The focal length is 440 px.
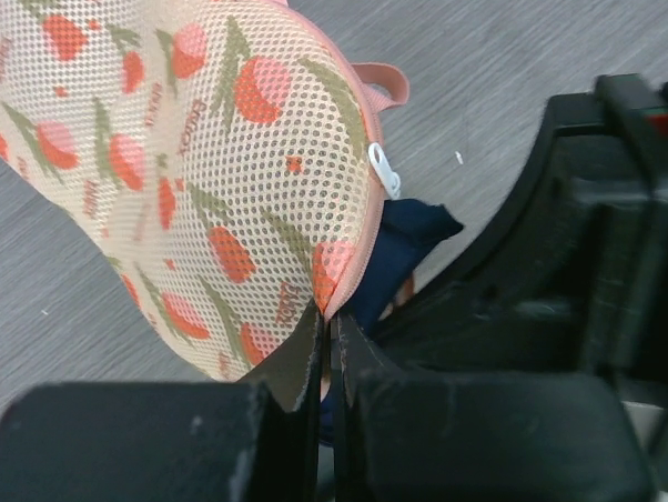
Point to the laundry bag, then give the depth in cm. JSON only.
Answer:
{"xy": [206, 151], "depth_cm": 16.1}

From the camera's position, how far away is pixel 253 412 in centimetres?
3.3

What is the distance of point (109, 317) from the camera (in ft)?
0.93

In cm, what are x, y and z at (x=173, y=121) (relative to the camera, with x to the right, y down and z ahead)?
(-6.8, -5.5, 18.7)

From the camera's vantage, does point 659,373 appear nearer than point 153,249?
Yes

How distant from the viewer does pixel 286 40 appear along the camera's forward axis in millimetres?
155

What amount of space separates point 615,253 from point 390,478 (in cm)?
7.2

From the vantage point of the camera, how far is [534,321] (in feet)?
0.35

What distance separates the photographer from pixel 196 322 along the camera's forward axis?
0.610ft

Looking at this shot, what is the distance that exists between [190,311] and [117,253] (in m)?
0.07

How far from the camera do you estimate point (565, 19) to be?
272mm

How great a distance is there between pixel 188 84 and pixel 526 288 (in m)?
0.15

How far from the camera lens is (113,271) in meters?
0.28

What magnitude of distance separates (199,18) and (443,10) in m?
0.16

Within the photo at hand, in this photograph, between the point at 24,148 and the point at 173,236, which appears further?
the point at 24,148

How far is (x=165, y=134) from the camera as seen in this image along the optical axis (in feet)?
0.63

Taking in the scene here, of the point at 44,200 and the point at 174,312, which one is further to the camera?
the point at 44,200

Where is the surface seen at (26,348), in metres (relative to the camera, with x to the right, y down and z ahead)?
(-0.200, 0.063, 0.283)
